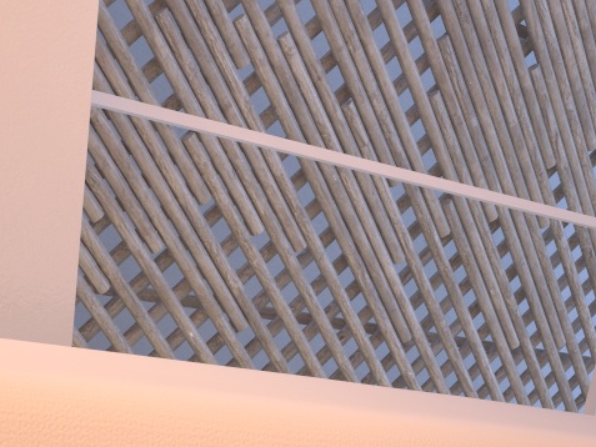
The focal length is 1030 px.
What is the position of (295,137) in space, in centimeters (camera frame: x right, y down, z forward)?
(-1, -18, 271)

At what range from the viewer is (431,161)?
4.45 metres

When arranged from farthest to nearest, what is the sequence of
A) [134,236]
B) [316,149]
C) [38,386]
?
[134,236], [316,149], [38,386]

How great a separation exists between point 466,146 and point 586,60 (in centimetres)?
46

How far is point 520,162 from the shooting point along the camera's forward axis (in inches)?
124

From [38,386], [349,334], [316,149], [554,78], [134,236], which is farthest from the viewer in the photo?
[554,78]

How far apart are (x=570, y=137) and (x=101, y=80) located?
4.57 ft

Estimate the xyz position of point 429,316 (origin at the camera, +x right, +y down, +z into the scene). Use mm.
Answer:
(369, 240, 3078)

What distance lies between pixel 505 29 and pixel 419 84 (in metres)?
0.31

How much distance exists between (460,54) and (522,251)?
0.54 meters

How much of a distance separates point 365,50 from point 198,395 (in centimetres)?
251

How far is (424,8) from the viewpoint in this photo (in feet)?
9.51

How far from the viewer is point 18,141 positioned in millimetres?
687

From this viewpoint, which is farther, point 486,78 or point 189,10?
point 486,78

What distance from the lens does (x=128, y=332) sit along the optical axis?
2549 millimetres

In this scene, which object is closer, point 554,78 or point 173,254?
point 173,254

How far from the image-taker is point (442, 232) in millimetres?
2991

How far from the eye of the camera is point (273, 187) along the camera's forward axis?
267cm

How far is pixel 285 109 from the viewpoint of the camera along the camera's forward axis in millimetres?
2683

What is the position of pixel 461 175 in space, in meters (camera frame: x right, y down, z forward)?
(0.43, -0.11, 3.01)

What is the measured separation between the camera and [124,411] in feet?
1.10

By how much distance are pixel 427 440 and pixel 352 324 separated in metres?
2.46

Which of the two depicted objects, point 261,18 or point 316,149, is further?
point 261,18
